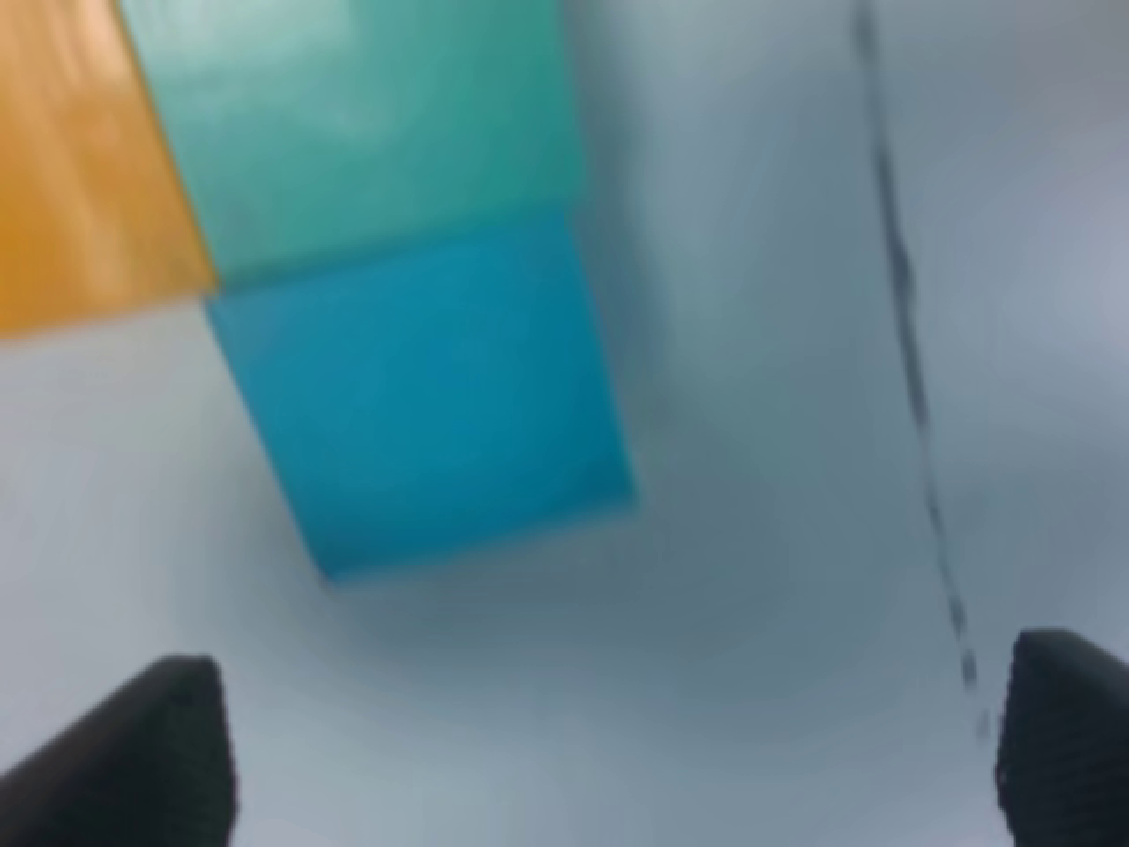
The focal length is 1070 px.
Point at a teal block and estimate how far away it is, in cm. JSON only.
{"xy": [336, 127], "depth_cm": 11.1}
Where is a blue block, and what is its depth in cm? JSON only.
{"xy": [426, 389], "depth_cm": 12.2}
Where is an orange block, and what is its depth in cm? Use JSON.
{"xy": [99, 237], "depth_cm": 11.3}
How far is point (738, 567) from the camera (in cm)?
15.7
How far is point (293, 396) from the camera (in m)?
0.120
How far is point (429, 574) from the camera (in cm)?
15.0
